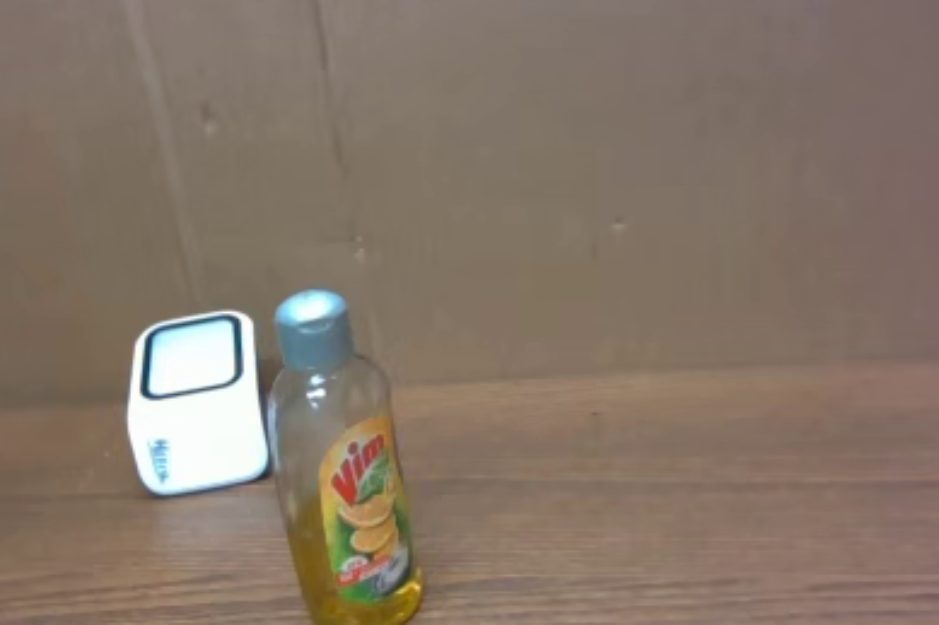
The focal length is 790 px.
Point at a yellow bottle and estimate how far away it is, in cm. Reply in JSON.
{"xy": [329, 404], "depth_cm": 33.0}
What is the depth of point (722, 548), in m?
0.393
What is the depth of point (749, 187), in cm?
51.9
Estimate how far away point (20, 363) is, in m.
0.733
